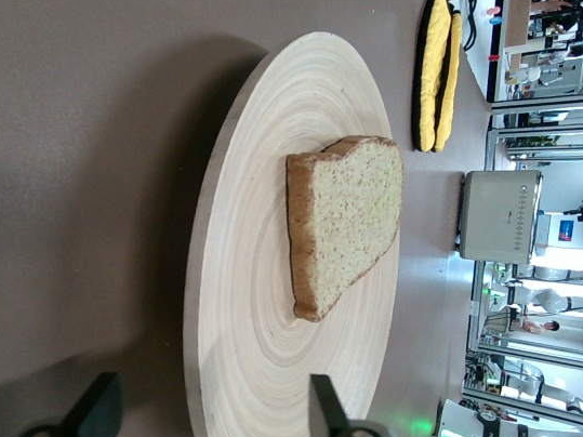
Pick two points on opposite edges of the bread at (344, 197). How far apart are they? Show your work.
Real size: about 11.4 cm
Endpoints: (343, 139), (347, 288)
Size in the image = sqrt((347 - 343)^2 + (288 - 139)^2) = 149 px
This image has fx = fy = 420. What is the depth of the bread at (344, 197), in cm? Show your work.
Depth = focal length * real size / size in the image = 420 * 11.4 / 149 = 32.1 cm
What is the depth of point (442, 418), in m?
1.21
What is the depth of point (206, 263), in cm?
16.4
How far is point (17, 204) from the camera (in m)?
0.15
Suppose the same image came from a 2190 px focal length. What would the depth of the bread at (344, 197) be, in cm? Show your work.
Depth = focal length * real size / size in the image = 2190 * 11.4 / 149 = 167.6 cm
